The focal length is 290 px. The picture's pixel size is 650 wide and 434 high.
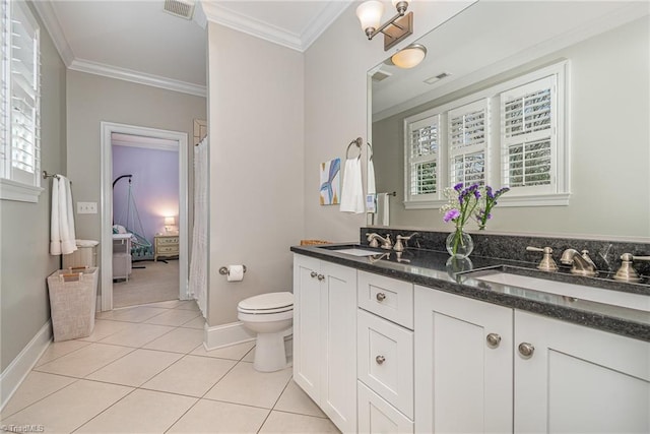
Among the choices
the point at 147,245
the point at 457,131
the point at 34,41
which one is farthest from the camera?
the point at 147,245

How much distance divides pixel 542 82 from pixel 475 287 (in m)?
0.92

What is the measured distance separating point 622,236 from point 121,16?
3.47m

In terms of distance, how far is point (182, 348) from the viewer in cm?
233

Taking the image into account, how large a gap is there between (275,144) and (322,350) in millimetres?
1821

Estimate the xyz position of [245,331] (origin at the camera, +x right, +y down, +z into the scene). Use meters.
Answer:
(-0.67, 0.97, 2.48)

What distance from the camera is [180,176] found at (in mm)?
3545

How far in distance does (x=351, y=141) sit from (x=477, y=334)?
62.6 inches

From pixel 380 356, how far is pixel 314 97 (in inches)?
86.1

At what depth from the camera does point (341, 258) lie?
1.28 m

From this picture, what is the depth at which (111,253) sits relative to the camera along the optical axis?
3.25 m

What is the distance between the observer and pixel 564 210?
1.09 metres

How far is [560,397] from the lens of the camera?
0.64 meters

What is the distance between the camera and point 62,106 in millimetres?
2891

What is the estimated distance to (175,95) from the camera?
11.8ft

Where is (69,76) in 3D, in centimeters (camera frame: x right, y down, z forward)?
(-267, -146, 307)

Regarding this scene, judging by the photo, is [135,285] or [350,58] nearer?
[350,58]

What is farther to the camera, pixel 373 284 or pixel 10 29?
pixel 10 29

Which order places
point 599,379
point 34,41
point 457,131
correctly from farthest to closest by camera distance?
1. point 34,41
2. point 457,131
3. point 599,379

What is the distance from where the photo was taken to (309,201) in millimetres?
2688

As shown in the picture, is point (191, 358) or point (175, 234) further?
point (175, 234)

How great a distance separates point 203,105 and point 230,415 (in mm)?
3492

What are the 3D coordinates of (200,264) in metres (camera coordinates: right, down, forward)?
(-1.25, 0.48, 2.95)
